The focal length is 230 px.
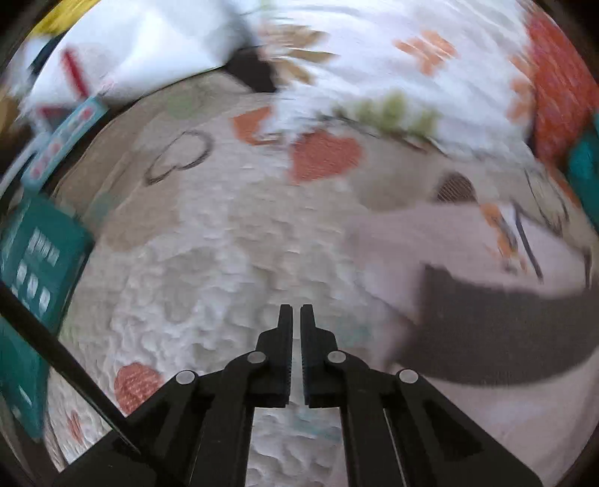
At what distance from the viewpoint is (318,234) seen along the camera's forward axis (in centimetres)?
19.6

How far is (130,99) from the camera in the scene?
11.52 inches

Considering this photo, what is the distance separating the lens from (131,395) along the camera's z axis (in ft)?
0.427

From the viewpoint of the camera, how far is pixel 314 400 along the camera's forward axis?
66mm

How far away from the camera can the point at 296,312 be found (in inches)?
6.53

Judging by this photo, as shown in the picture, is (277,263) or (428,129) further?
(428,129)

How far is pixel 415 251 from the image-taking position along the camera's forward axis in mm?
178

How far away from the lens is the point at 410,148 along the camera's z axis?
232 mm

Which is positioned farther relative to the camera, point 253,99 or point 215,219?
point 253,99

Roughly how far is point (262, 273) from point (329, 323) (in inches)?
2.54

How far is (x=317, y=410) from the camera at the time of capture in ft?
0.421

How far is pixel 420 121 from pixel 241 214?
9.29 inches

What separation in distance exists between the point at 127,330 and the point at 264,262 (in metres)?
0.145

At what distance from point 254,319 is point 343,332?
0.214 feet

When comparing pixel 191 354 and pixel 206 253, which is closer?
pixel 191 354

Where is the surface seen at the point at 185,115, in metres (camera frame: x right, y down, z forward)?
(-0.211, -0.258, 0.345)

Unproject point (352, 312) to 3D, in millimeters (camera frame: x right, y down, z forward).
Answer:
(41, 45, 162)
